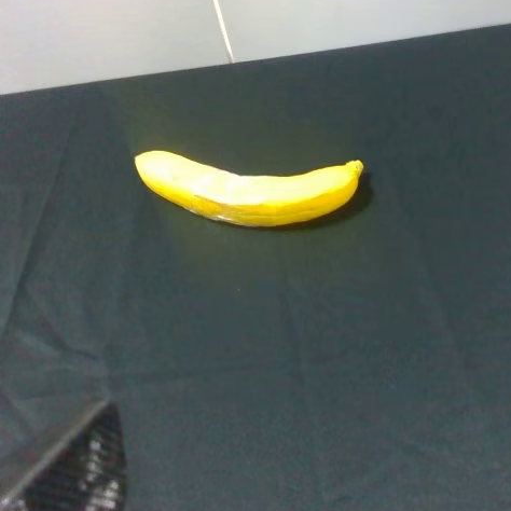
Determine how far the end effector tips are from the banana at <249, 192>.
Around 38.8 centimetres to the banana at <249, 192>.
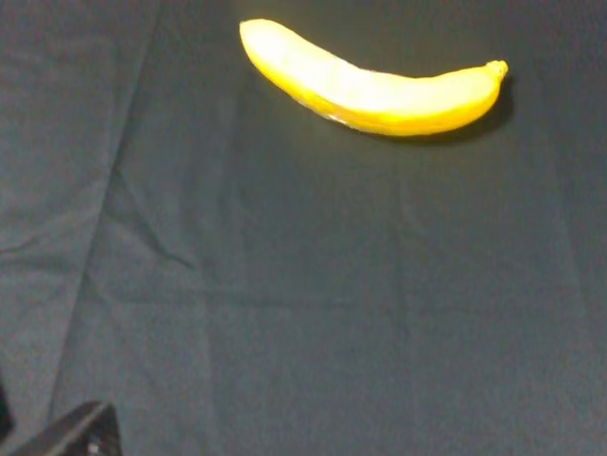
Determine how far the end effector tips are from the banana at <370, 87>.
Around 33.7 centimetres to the banana at <370, 87>.
